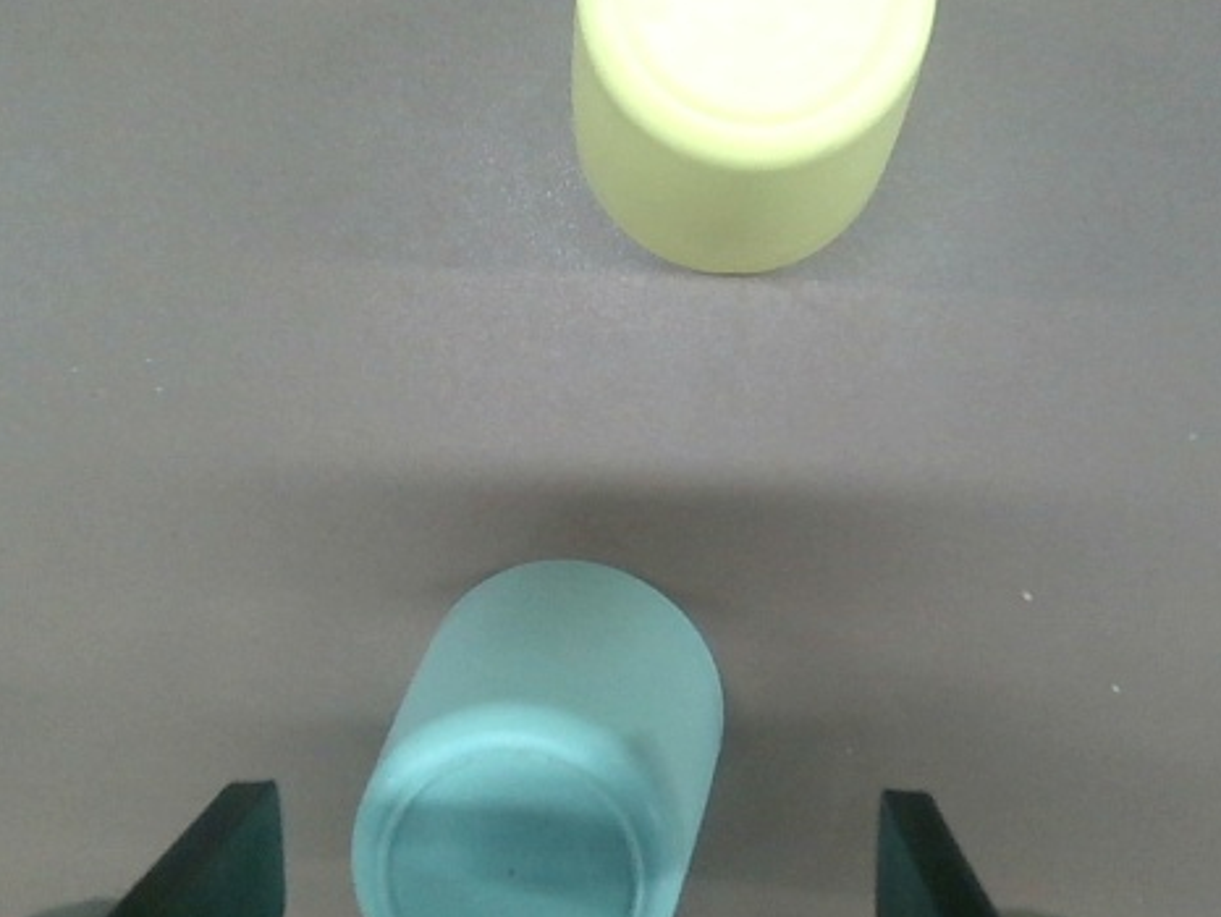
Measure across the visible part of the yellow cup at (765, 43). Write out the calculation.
Actual span ≈ 5.6 cm
Opposite edges: (575, 43), (926, 43)
Span in pixels = 926 − 575 = 351 px
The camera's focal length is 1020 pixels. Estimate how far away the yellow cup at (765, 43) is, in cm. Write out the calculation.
Depth = focal length × actual span ÷ span in pixels = 1020 × 5.6 ÷ 351 = 16.3 cm
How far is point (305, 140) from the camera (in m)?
0.242
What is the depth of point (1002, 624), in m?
0.246
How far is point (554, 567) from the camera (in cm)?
24.4
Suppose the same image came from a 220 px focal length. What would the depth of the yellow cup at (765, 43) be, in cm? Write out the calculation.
Depth = focal length × actual span ÷ span in pixels = 220 × 5.6 ÷ 351 = 3.5 cm
